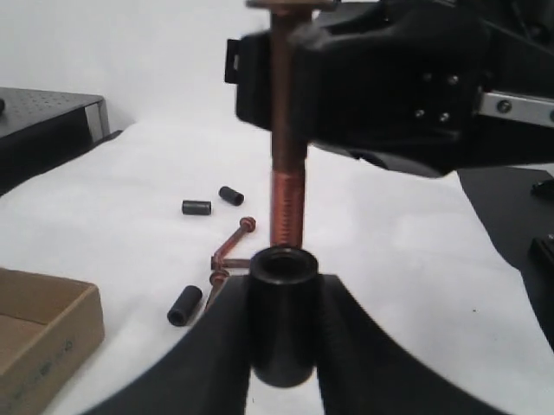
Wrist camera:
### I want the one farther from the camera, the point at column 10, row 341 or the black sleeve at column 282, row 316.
I'd go with the point at column 10, row 341.

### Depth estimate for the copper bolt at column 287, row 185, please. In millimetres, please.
Roughly 110 mm from the viewpoint.

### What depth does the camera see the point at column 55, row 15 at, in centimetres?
81.4 cm or so.

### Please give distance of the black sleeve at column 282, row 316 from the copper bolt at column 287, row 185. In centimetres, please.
~3.2 cm

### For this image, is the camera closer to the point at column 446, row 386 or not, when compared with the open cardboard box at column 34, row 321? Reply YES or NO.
YES

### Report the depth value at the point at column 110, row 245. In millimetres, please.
Around 458 mm.

